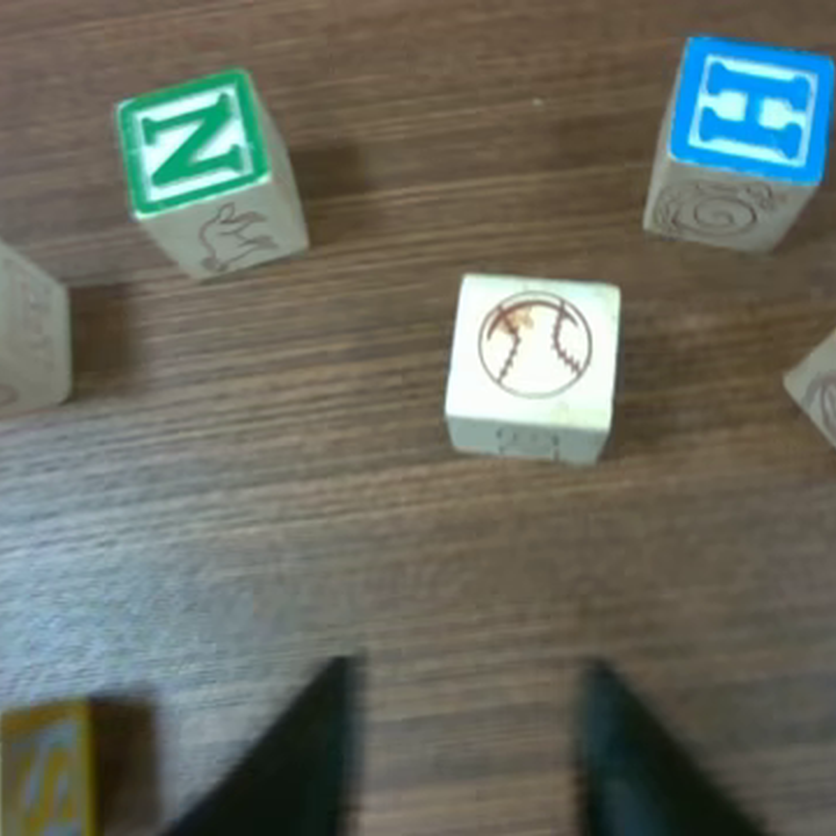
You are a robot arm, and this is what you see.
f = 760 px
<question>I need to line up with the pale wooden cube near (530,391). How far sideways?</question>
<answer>right 0.4 inches</answer>
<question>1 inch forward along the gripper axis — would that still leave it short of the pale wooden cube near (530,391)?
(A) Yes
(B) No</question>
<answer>(A) Yes</answer>
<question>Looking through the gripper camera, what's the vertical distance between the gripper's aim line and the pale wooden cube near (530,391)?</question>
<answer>up 0.7 inches</answer>
